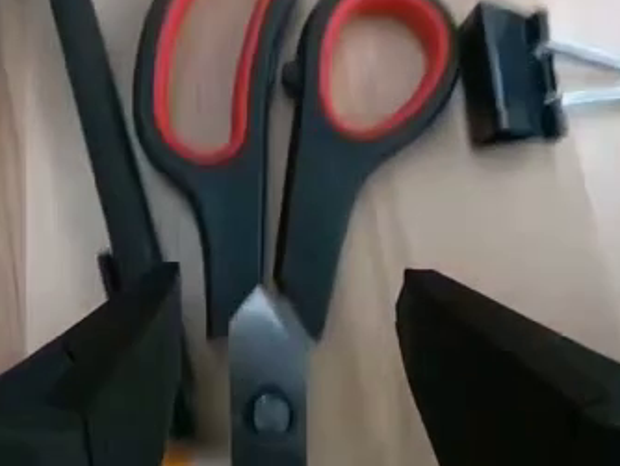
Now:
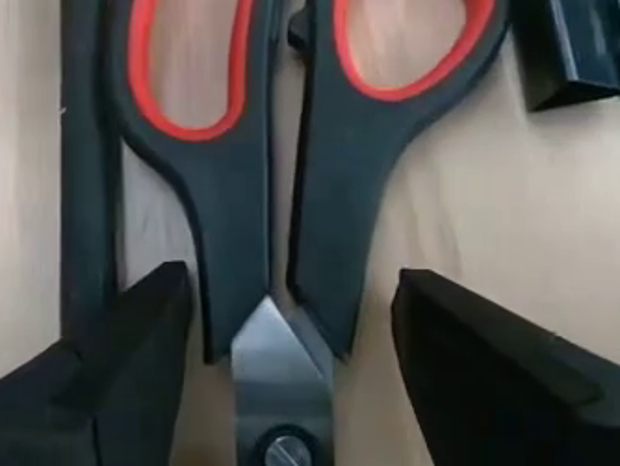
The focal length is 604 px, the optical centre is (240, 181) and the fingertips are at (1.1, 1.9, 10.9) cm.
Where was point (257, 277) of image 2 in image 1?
[250, 275]
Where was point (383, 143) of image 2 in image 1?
[355, 170]
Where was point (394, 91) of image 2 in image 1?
[365, 129]
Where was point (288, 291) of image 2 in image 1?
[275, 286]
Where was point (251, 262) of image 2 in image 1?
[246, 263]
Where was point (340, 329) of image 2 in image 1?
[314, 318]
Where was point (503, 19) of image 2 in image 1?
[454, 74]
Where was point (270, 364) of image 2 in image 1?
[258, 340]
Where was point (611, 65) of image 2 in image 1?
[536, 116]
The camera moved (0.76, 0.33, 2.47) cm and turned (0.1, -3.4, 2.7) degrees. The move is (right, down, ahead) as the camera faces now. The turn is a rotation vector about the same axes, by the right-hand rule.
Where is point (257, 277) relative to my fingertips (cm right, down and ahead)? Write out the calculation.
Same point in image 1: (250, 275)
Lens distortion: small
Without the rotation = (250, 275) rotated by (-0.1, 3.4, -2.7) degrees = (290, 275)
Parallax in x = 290 - 257 = 33 px
Pixels from centre = 290 - 240 = 50 px
Depth = (focal length * move right - pixels from centre * move ahead) / parallax = (604 * 0.76 - 50 * 2.47) / 33 = (459.04 - 123.5) / 33 = 335.54 / 33 = 10.2 cm
Right of the camera = (x - centre x) * depth / focal length = (257 - 240) * 10.2 / 604 = 0.3 cm
Down from the camera = (y - centre y) * depth / focal length = (277 - 181) * 10.2 / 604 = 1.6 cm
Offset = (right, down, depth) - fingertips = (0.3, 1.6, 10.2) - (1.1, 1.9, 10.9) = (-0.8, -0.3, -0.7) cm
Is that point where the fingertips would close? yes
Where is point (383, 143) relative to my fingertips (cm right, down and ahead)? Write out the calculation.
Same point in image 1: (355, 170)
Lens distortion: small
Without the rotation = (355, 170) rotated by (-0.1, 3.4, -2.7) degrees = (392, 165)
Parallax in y = 165 - 143 = 22 px
Pixels from centre = 165 - 181 = -16 px
Depth = (focal length * move down - pixels from centre * move ahead) / parallax = (604 * 0.33 - (-16) * 2.47) / 22 = (199.32 - (-39.52)) / 22 = 238.84 / 22 = 10.9 cm
Right of the camera = (x - centre x) * depth / focal length = (383 - 240) * 10.9 / 604 = 2.6 cm
Down from the camera = (y - centre y) * depth / focal length = (143 - 181) * 10.9 / 604 = -0.7 cm
Offset = (right, down, depth) - fingertips = (2.6, -0.7, 10.9) - (1.1, 1.9, 10.9) = (1.5, -2.6, 0.0) cm
Is that point where the fingertips would close? no
